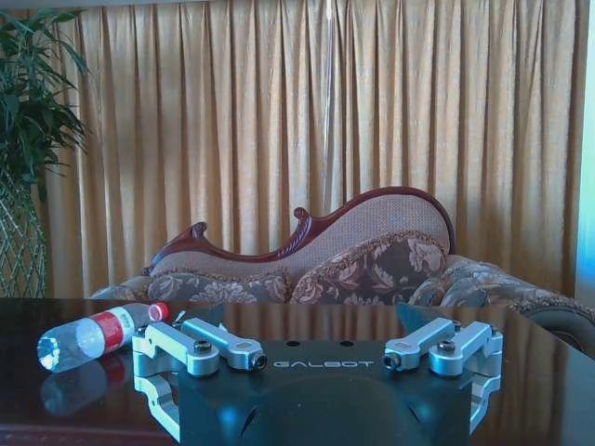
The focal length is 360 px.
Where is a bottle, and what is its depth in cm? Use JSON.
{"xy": [75, 343], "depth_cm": 50.2}
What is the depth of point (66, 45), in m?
2.08
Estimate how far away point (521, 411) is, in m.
0.41
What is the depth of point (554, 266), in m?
2.40
